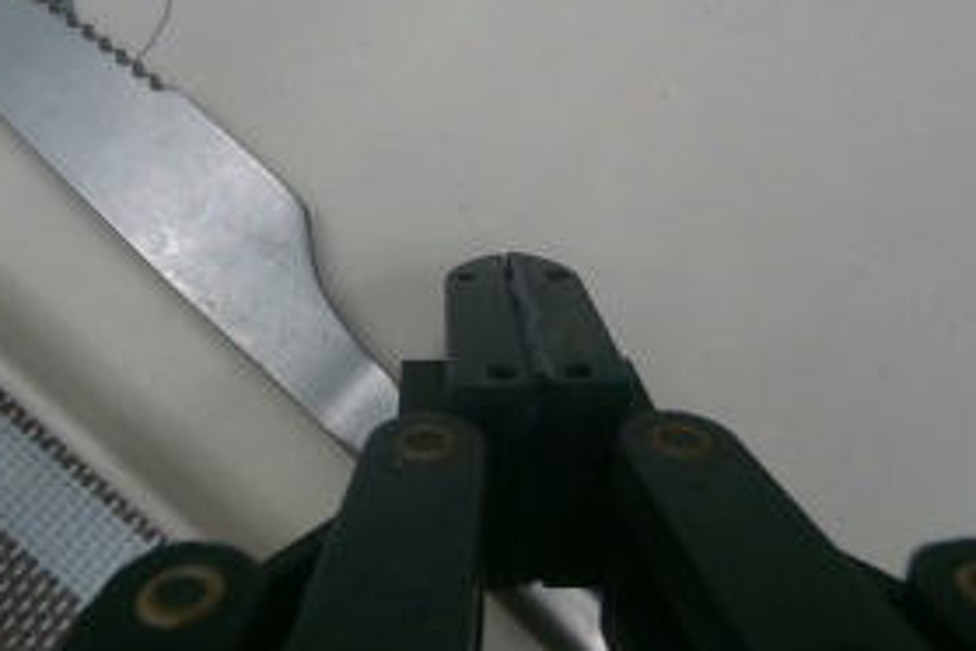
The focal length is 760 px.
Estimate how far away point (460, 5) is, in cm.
12.1
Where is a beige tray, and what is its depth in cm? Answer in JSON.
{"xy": [837, 110], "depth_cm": 12.7}
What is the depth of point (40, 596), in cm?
10.3
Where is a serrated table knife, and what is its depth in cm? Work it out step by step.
Position in the image: (176, 176)
Endpoints: (40, 153), (127, 61)
Size in pixels = sqrt((127 - 40)^2 + (153 - 61)^2) = 127 px
True size ≈ 1.8 cm
Depth = focal length * true size / size in pixels = 760 * 1.8 / 127 = 10.8 cm
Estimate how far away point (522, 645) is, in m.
0.089
